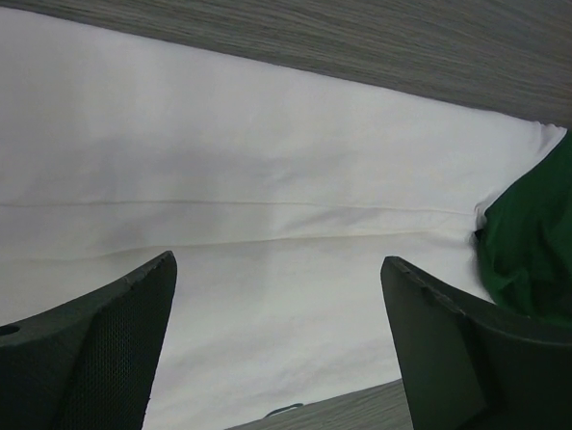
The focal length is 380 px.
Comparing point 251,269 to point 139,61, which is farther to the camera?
point 251,269

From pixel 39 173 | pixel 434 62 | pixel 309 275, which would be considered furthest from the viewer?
pixel 434 62

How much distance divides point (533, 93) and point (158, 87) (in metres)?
0.377

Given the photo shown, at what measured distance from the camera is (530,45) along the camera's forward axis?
15.01 inches

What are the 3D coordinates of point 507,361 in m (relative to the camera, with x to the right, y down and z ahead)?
(0.040, 0.026, 0.067)

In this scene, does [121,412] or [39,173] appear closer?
[121,412]

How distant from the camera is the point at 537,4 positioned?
1.260 ft

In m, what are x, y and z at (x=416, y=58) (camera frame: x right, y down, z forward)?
(0.105, -0.126, 0.303)

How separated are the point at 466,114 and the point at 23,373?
34.4 cm

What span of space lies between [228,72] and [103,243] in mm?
121

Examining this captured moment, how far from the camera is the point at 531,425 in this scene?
0.065 metres

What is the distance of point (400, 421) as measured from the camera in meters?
0.311

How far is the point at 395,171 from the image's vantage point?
29.4 centimetres

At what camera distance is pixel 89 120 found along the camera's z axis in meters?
0.192

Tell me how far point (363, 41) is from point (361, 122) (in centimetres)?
5.9

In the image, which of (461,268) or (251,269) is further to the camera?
(461,268)

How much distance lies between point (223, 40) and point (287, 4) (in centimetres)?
5.4

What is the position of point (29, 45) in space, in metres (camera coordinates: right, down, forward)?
(-0.121, -0.080, 0.179)

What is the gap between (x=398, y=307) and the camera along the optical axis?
0.422 ft

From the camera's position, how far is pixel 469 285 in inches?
13.16

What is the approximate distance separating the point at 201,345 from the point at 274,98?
158 millimetres

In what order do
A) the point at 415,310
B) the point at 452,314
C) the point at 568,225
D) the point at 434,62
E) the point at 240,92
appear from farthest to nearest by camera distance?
1. the point at 568,225
2. the point at 434,62
3. the point at 240,92
4. the point at 415,310
5. the point at 452,314

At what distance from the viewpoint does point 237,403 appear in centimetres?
23.1
